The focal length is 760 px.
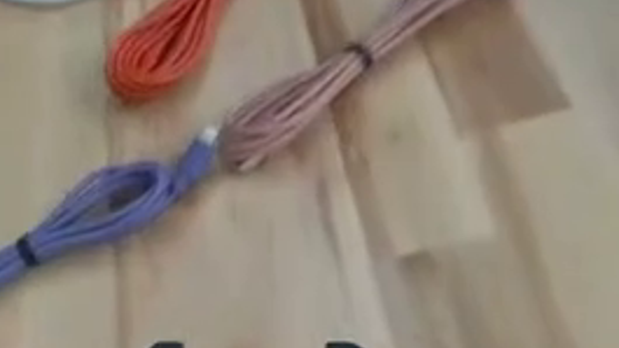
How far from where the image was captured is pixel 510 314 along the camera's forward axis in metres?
0.25

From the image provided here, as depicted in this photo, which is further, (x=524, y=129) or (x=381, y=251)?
(x=524, y=129)

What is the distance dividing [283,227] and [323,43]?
102mm

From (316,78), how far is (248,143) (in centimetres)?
4.5

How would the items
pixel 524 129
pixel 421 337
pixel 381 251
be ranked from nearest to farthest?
1. pixel 421 337
2. pixel 381 251
3. pixel 524 129

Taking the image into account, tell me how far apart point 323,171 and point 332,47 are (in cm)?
7.2

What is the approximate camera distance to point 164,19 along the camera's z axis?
359 mm

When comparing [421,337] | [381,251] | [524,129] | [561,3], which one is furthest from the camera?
[561,3]

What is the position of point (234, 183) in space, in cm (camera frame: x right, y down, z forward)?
(-3.0, 0.4, 30.2)

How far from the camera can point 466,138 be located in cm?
30.0

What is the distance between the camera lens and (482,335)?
0.806 ft

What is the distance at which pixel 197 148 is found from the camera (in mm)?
304

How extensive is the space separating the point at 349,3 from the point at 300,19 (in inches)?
0.93

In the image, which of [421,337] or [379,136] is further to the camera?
[379,136]

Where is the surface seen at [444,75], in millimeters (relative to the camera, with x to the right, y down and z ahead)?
(53, -39, 324)

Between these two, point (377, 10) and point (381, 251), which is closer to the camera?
point (381, 251)

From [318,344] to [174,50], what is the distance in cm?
16.3

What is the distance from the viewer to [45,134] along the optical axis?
33.7 cm

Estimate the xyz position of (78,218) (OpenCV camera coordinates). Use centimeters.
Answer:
(-9.2, 1.7, 29.2)

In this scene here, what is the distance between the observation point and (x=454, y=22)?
344 mm

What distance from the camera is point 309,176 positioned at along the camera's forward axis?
29.8cm

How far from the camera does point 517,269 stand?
0.26 meters

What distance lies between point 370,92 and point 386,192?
0.05m
